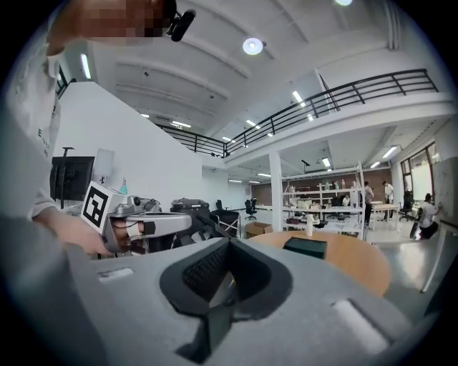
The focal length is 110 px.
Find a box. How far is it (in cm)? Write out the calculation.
Location: (253, 229)
Endpoints: (245, 231), (271, 225)
Size in the image = √((271 - 245)² + (231 - 225)²) = 27 px
Real size ≈ 70.5 cm
Distance from the camera = focal length · real size / size in the image = 110 · 70.5 / 27 = 287.2 cm
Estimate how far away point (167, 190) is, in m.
1.752
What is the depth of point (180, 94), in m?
3.852
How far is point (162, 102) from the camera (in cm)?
411.8
